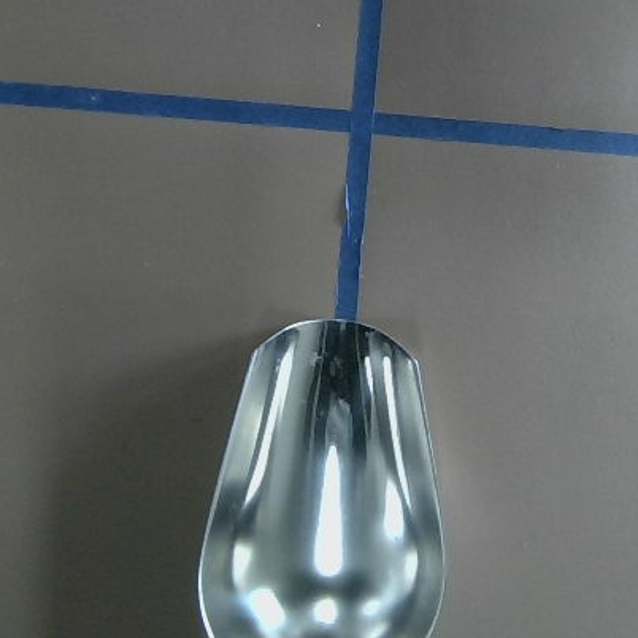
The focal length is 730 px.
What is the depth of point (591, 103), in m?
0.335
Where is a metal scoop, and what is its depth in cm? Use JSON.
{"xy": [322, 534], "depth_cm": 30.5}
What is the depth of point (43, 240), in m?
0.323
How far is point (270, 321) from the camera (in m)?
0.328
